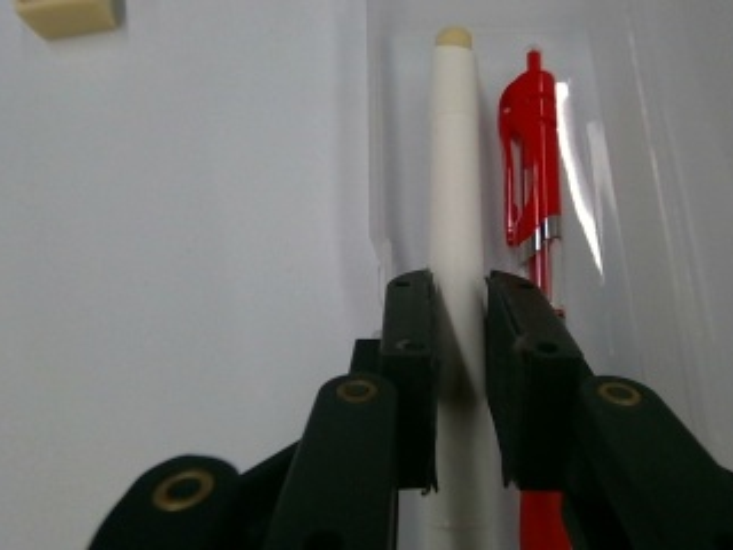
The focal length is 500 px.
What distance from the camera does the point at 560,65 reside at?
0.484 feet

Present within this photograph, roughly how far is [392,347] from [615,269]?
3.48 inches

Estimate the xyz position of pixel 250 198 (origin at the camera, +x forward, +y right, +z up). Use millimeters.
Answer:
(144, -32, 22)

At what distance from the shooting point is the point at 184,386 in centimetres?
13.3

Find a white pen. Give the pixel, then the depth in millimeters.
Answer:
[452,173], 95 millimeters

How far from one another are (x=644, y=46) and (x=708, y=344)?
0.304 feet

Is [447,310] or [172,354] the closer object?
[447,310]

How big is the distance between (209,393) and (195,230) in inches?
1.77

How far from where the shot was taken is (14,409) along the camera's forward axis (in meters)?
0.135

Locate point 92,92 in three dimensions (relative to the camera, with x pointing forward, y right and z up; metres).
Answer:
(0.157, -0.082, 0.055)

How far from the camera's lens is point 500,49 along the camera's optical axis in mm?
150

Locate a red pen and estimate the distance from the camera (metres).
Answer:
(530,161), 0.129 metres

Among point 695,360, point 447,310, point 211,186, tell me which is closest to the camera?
point 447,310

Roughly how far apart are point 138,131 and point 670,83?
16.0 centimetres

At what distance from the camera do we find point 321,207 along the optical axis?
0.142m

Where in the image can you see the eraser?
[67,12]

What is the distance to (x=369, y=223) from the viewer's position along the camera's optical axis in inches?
5.50

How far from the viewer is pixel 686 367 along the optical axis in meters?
0.123

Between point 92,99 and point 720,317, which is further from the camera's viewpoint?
point 92,99

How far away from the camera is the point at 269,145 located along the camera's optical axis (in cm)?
14.8
